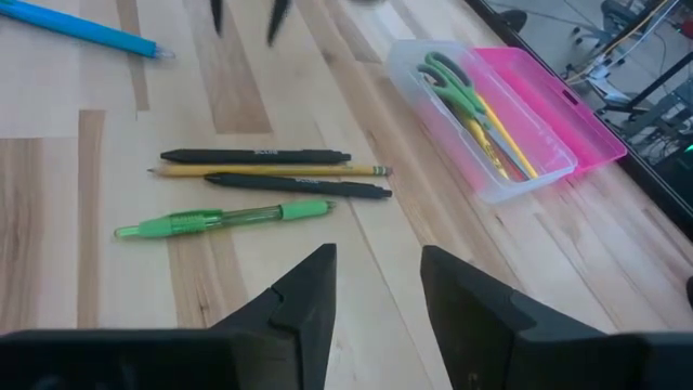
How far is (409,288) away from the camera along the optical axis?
0.25 metres

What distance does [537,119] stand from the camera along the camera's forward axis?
0.41m

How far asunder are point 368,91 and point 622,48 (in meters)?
3.84

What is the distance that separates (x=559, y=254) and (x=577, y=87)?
11.231 ft

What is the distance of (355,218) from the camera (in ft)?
0.90

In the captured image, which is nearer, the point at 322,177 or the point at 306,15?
the point at 322,177

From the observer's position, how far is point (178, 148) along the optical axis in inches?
9.73

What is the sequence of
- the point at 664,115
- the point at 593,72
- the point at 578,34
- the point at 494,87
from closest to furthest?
the point at 494,87 → the point at 664,115 → the point at 593,72 → the point at 578,34

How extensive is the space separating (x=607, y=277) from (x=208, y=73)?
0.42 m

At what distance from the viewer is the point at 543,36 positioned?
3.56 m

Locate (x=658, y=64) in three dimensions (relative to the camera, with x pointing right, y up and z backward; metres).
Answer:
(2.649, 1.139, -2.957)

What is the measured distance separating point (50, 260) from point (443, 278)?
0.21 meters

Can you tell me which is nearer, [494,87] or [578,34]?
[494,87]

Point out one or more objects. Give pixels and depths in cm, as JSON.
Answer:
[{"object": "green scissors", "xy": [453, 88], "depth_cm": 40.3}, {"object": "yellow pencil", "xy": [271, 169], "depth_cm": 26.7}, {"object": "black pen", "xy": [255, 155], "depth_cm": 26.6}]

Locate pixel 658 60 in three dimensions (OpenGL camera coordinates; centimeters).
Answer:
(265.6, 117.8, -296.4)

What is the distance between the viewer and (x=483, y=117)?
400 millimetres

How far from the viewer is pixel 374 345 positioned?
21.9 centimetres

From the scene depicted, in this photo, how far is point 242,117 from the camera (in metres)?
0.29
